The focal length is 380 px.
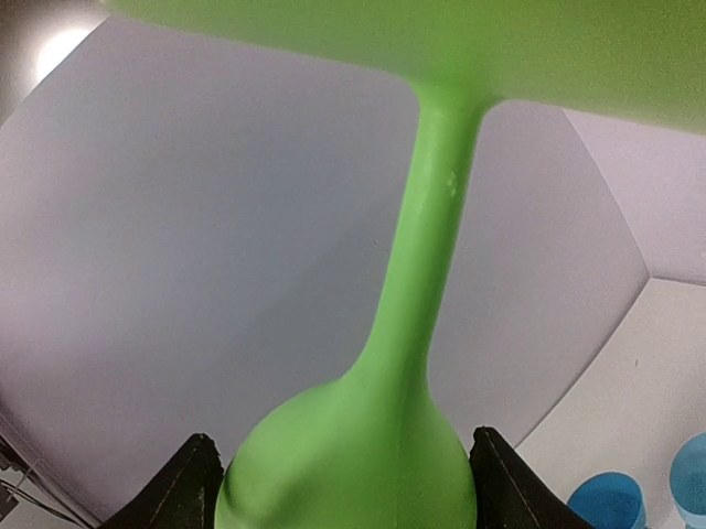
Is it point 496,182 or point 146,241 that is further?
point 496,182

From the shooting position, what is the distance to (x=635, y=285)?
0.605 m

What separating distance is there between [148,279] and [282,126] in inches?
10.53

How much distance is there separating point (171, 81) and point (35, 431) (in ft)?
1.911

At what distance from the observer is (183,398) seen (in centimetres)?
47.1

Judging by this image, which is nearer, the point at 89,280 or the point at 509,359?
the point at 89,280

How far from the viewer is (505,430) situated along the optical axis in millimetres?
569

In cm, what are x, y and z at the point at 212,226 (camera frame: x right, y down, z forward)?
(-17.0, -4.9, 46.3)

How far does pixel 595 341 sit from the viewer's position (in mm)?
592

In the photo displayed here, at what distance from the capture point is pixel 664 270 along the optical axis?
0.563m

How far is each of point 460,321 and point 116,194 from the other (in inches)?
20.20

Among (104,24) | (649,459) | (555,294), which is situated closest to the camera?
(649,459)

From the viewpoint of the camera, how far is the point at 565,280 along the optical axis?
1.855 ft

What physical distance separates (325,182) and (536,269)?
0.355m

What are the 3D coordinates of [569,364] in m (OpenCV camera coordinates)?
(0.402, 0.178, 0.583)

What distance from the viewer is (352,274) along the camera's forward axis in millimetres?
500

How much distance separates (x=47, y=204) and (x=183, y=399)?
1.108 feet

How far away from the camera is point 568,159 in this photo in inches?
21.70

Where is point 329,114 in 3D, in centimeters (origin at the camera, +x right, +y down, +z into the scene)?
(-2.1, -20.1, 47.8)

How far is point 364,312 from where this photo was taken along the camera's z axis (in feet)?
1.662

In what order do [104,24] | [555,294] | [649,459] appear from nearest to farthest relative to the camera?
[649,459]
[104,24]
[555,294]

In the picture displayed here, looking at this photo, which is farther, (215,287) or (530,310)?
(530,310)

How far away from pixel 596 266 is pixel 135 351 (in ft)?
2.475
